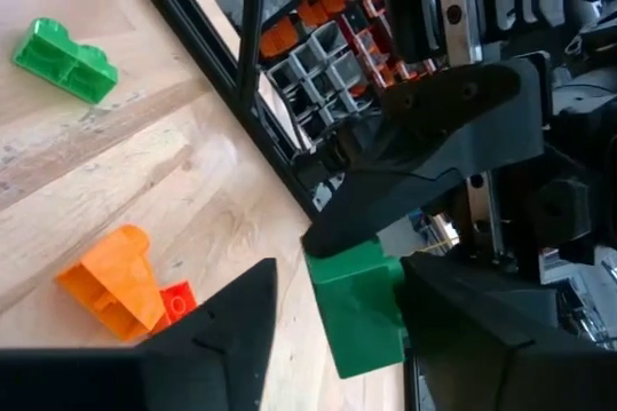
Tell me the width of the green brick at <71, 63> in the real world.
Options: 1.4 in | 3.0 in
1.4 in
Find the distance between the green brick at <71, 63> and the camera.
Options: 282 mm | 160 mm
282 mm
